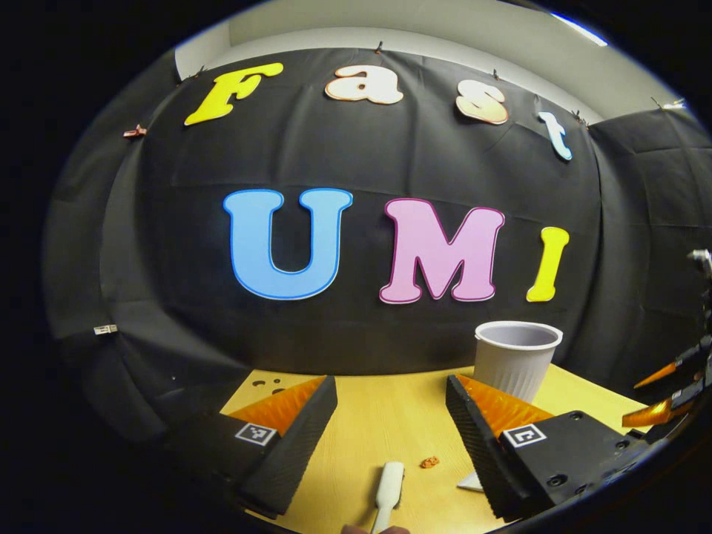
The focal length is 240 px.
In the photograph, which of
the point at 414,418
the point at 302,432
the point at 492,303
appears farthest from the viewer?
the point at 492,303

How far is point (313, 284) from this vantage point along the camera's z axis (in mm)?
525

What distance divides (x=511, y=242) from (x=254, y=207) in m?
0.653

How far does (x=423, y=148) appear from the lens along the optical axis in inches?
19.35

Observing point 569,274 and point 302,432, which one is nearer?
point 302,432

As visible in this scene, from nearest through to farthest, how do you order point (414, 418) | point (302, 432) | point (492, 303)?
1. point (302, 432)
2. point (414, 418)
3. point (492, 303)

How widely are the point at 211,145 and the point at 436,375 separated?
96.2cm

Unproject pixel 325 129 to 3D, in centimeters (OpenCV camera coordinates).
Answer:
(-8.4, -37.2, 47.8)

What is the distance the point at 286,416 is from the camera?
8.2 cm

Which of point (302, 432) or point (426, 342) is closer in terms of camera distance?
point (302, 432)

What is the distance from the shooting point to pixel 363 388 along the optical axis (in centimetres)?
55.3

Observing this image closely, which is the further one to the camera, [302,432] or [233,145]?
[233,145]

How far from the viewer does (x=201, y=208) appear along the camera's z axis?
0.480 m

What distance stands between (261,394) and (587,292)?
1.138 m

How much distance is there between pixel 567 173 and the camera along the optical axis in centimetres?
49.2

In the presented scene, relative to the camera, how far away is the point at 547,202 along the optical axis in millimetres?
513

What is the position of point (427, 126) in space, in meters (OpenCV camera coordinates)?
(0.166, -0.408, 0.484)

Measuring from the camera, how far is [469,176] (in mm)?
502

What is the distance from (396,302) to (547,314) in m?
0.529

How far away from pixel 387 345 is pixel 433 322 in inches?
5.41

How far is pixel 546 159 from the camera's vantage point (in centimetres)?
49.2

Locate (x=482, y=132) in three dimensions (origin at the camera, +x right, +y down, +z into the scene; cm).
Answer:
(33.1, -43.0, 48.7)

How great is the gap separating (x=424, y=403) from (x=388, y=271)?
376mm
